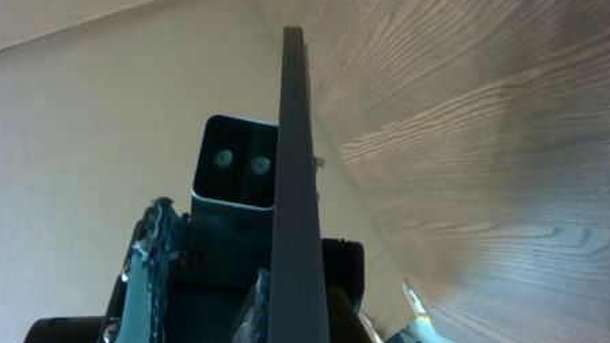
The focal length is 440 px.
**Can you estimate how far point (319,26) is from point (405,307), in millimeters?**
586 mm

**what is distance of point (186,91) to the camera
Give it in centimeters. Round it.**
83 cm

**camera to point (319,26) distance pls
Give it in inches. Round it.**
27 in

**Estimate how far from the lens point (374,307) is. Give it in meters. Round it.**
0.90 m

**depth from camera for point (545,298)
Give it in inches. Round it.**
21 in

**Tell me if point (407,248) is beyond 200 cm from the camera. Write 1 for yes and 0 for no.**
0

